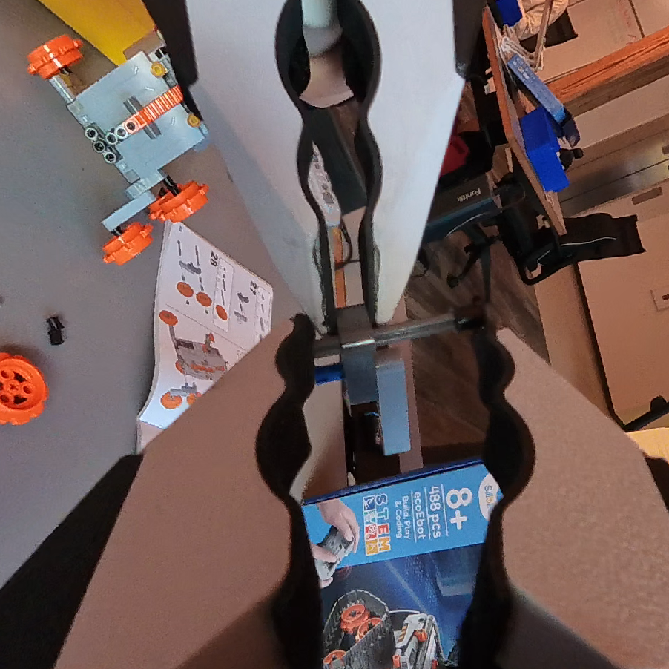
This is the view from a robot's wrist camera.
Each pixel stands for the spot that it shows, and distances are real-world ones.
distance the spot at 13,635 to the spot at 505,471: 0.07 m.
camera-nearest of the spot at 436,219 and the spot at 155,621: The spot at 155,621.
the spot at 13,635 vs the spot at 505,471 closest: The spot at 13,635.
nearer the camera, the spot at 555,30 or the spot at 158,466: The spot at 158,466.
